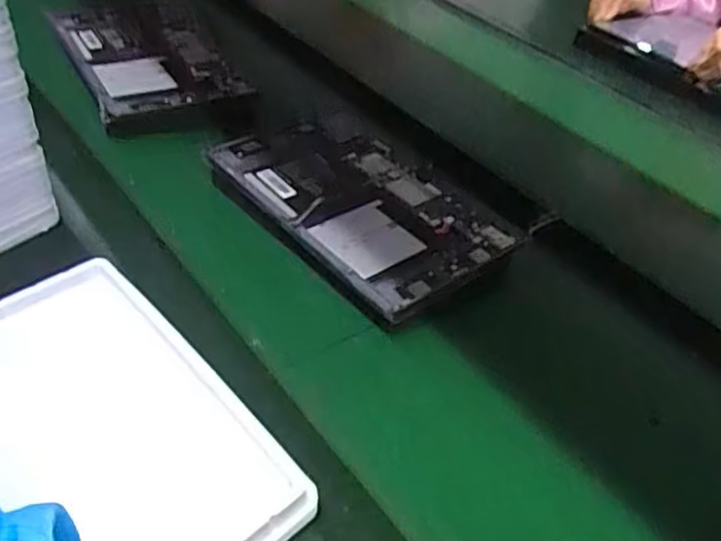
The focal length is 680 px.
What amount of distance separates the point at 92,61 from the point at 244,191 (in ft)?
0.88

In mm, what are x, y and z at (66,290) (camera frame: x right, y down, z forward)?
(-199, 14, 454)

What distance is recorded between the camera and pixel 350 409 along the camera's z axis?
1.503 feet

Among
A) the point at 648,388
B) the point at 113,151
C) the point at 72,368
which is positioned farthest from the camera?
the point at 113,151

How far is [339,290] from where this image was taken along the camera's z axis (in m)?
0.54

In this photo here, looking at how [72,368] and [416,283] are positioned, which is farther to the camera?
[416,283]

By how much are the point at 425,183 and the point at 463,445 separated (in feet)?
0.88

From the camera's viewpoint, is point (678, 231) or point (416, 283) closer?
point (416, 283)

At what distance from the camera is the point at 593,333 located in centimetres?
60.3

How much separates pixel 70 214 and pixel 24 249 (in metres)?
0.04

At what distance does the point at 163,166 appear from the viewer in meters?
0.63

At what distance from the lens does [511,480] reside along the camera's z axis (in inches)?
16.74

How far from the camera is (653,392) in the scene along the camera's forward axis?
0.58m

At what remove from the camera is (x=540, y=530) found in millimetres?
403

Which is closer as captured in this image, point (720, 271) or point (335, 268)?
point (335, 268)

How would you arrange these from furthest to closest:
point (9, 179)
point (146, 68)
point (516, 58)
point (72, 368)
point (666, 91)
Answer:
point (516, 58) > point (666, 91) > point (146, 68) > point (9, 179) > point (72, 368)

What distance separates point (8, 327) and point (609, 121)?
2.613 ft

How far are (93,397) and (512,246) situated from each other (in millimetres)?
348

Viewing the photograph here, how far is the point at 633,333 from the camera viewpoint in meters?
0.59

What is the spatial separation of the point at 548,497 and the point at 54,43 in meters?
0.68

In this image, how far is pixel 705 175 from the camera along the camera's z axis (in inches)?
35.34

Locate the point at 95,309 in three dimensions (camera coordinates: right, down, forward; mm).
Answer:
(-178, 26, 451)

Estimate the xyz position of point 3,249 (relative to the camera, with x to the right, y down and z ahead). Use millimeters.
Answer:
(-280, -16, 523)
